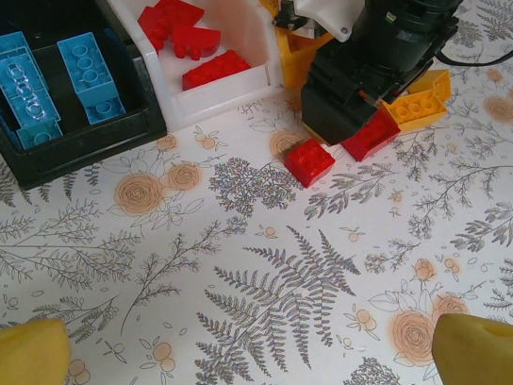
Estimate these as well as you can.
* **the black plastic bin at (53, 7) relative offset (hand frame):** left by 183 millimeters, up by 85 millimeters, forward by 318 millimeters
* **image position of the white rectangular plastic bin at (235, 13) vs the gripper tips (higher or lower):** higher
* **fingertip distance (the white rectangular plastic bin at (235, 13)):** 333 millimeters
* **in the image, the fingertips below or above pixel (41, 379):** above
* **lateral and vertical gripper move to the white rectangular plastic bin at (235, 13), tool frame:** left by 11 millimeters, up by 78 millimeters
